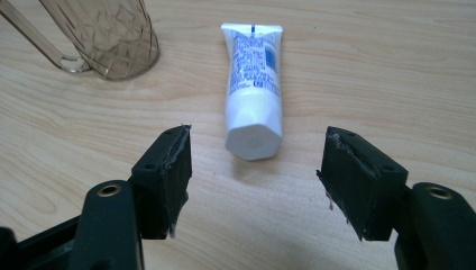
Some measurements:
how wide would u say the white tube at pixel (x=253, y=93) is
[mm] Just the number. 35
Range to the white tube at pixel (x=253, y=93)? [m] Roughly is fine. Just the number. 0.15
